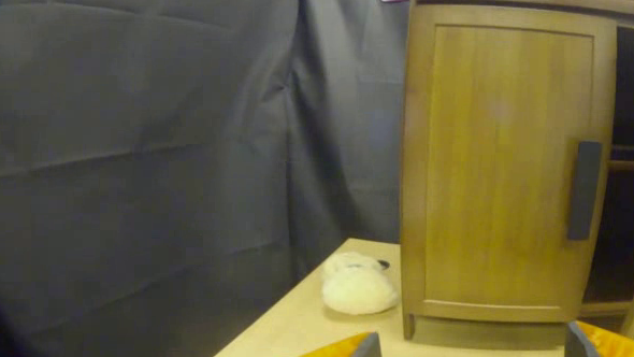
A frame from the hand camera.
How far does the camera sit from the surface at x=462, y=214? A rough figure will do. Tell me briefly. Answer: 457mm or so.
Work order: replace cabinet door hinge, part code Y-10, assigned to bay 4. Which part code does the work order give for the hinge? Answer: Y-10
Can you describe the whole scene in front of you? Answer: A wooden cabinet with a closed door and a dark vertical handle stands on a pale tabletop, with a fluffy white object beside it. Dark fabric hangs behind them, covering the left side of the view. Parts of a gripper with orange and grey tips show at the bottom edge.
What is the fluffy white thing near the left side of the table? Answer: Something like a plush toy
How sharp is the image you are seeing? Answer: It is a little soft and grainy, with fine details slightly blurred.
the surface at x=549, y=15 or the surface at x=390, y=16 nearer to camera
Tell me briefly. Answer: The surface at x=549, y=15 is in front.
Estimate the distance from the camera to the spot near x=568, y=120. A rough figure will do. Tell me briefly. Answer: The depth is 350mm.
